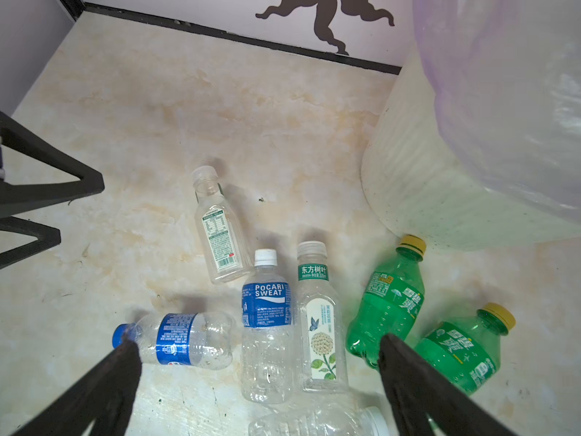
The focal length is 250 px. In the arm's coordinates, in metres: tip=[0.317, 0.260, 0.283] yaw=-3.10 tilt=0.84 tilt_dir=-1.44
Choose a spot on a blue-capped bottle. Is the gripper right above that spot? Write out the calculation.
Blue-capped bottle: at (179, 339)
Where the gripper would land: (273, 323)
Gap right in the image ≈ -0.112 m
Gap up in the image ≈ -0.016 m
Image right, in the arm's axes = (cos(yaw), sin(yaw)) = (cos(-3.10), sin(-3.10)) = (-0.999, -0.042)
Image up, in the arm's axes = (-sin(yaw), cos(yaw)) = (0.042, -0.999)
Move = gap right × image right + gap up × image up = -0.112 × (-0.999, -0.042) + (-0.016) × (0.042, -0.999) = (0.111, 0.021) m
New position = tip + move = (0.317, 0.260) + (0.111, 0.021) = (0.428, 0.281) m
Distance to move = √(0.111² + 0.021²) = 0.113 m
Lined up (within 0.02 m)? 0.113 ≥ 0.02, so no
